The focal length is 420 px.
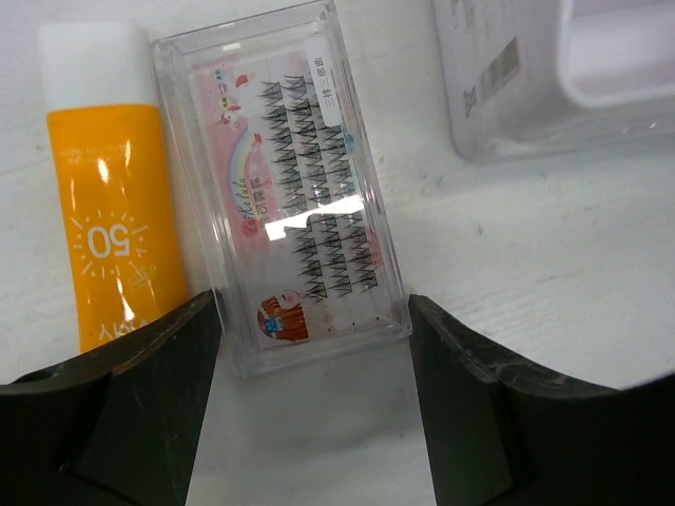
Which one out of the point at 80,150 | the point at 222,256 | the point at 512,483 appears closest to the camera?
the point at 512,483

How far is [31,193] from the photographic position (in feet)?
0.488

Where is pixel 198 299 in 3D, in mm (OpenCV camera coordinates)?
(-42, 14, 134)

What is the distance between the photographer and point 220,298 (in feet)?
0.486

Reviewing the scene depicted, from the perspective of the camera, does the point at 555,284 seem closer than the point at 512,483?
No

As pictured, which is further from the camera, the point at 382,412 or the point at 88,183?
the point at 382,412

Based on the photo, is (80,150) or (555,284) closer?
(80,150)

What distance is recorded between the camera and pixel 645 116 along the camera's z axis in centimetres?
10.2

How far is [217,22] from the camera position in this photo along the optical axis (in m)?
0.145

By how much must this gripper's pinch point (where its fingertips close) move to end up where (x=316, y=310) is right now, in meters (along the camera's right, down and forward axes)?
(0.001, 0.002, -0.002)

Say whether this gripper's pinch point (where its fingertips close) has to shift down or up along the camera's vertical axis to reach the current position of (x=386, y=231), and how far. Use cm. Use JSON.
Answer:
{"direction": "up", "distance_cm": 2.6}

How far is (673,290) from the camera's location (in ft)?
0.486

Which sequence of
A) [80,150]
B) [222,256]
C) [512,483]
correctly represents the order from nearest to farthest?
[512,483]
[80,150]
[222,256]

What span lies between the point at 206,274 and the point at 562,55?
12.2 centimetres

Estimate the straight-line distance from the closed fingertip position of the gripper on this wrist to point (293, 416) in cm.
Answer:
4.3

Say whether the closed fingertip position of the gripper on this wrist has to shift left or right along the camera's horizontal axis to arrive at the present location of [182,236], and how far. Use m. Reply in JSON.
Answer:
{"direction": "left", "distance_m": 0.047}

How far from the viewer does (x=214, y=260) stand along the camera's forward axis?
148 millimetres

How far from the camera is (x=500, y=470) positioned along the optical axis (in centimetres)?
7.0

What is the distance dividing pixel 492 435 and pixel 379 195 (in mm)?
92

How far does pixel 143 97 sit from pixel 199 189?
0.111 feet

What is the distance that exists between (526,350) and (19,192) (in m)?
0.193

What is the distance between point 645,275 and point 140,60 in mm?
190

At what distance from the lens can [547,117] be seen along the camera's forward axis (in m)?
0.097

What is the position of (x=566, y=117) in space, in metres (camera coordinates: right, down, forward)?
(0.054, -0.032, 0.093)

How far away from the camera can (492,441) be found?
0.073 meters

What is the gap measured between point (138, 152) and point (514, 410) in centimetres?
12.3

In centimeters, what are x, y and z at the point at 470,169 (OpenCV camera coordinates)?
(5.0, -3.1, 14.7)
